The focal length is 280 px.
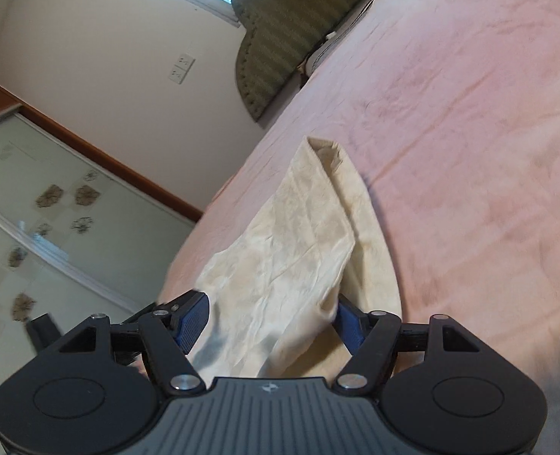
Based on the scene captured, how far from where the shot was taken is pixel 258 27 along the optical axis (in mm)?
1232

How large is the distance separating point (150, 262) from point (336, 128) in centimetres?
138.3

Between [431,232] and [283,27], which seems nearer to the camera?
[431,232]

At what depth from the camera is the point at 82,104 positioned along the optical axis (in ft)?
4.816

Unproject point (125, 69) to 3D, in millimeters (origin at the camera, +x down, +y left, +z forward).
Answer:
(-989, 955, 1378)

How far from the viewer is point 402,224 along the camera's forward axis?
7.43 inches

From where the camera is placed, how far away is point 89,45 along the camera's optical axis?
1.245 meters

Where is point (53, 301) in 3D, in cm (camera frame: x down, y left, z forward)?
(31.3, 97.0, 89.9)

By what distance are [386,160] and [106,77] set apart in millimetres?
1891

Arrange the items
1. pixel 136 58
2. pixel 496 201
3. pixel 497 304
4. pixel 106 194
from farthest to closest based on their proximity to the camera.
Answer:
pixel 106 194 → pixel 136 58 → pixel 496 201 → pixel 497 304

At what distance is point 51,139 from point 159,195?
97.6 centimetres

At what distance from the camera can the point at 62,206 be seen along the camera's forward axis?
125.4 cm

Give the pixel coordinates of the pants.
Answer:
[303,243]

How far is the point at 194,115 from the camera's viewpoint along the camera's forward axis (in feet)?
5.137

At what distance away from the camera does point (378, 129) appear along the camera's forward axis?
28.8 centimetres

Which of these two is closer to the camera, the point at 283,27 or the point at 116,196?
the point at 283,27

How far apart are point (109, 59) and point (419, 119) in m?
1.893

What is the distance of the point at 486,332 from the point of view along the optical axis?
0.102m
